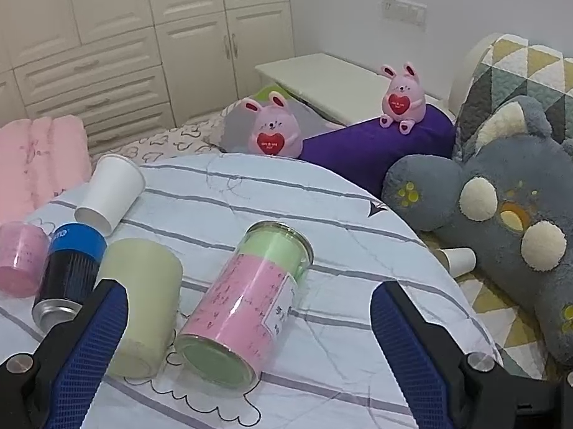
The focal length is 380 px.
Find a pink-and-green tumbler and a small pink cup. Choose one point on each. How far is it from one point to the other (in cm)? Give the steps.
Pink-and-green tumbler: at (245, 315), depth ~ 26.0 cm
Small pink cup: at (18, 259), depth ~ 35.8 cm
Difference across the image ~ 24.7 cm
Depth difference = 35.8 - 26.0 = 9.8 cm
Distance = sqrt(difference across the image**2 + depth difference**2) = sqrt(24.7**2 + 9.8**2) = 26.6 cm
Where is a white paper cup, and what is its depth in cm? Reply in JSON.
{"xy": [112, 190], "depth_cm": 44.6}
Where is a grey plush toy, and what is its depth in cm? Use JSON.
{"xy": [534, 215], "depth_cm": 57.2}
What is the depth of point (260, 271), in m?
0.291
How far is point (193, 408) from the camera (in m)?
0.255
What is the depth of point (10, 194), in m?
0.936
